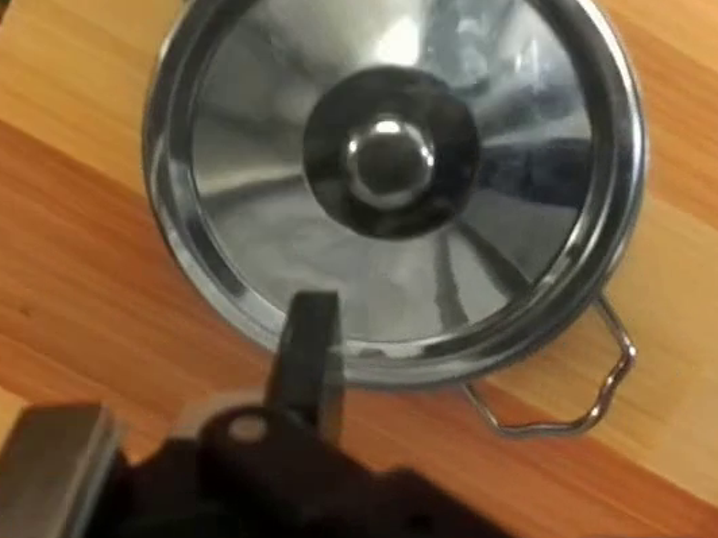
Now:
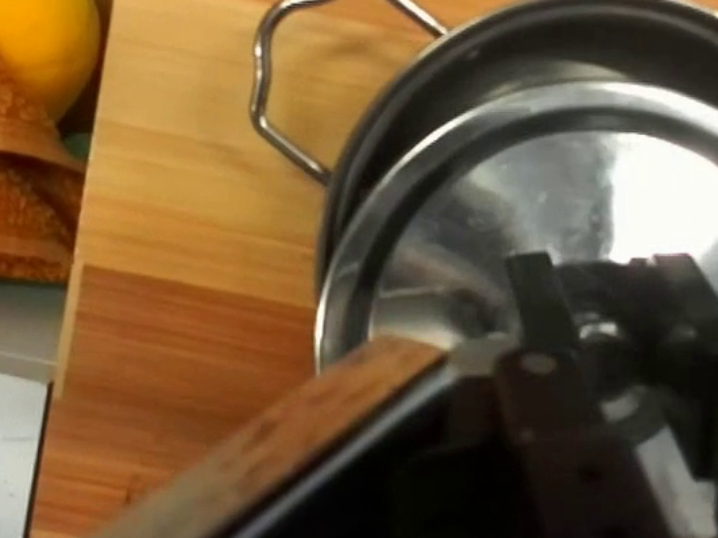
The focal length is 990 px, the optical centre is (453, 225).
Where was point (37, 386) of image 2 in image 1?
out of view
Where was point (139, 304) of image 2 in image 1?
[12, 154]
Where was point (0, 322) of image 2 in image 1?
out of view
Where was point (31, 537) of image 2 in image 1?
out of view
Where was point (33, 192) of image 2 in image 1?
out of view
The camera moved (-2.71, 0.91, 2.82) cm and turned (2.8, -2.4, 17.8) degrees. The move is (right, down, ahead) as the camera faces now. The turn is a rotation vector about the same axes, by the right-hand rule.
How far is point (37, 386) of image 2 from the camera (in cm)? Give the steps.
In image 1: out of view, so can't triangulate
Estimated depth: about 22.1 cm
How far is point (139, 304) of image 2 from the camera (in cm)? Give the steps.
In image 1: (12, 154)
Lens distortion: small
With the camera's turn undone = (12, 154) rotated by (-2.8, 2.4, -17.8) degrees = (67, 332)
Shift in x = 67 - 139 = -72 px
Pixels from centre = 67 - 453 = -386 px
Depth = (focal length * move right - pixels from centre * move ahead) / shift = (990 * (-2.71) - (-386) * 2.82) / (-72) = (-2682.9 - (-1088.52)) / (-72) = -1594.38 / (-72) = 22.1 cm
